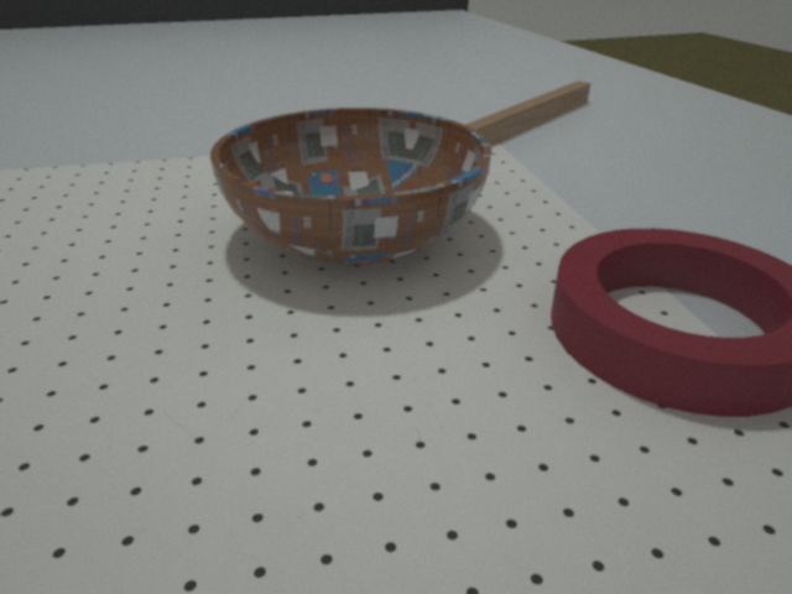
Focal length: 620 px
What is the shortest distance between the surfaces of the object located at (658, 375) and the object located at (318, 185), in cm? 5.1 centimetres.
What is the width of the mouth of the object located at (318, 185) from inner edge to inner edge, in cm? 13.7 centimetres.
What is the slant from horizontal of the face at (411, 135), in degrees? 76°.
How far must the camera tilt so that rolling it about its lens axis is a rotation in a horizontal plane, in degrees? 58°.
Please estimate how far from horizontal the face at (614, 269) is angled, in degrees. 90°.
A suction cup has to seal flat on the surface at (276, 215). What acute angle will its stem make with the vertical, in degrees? 79°.
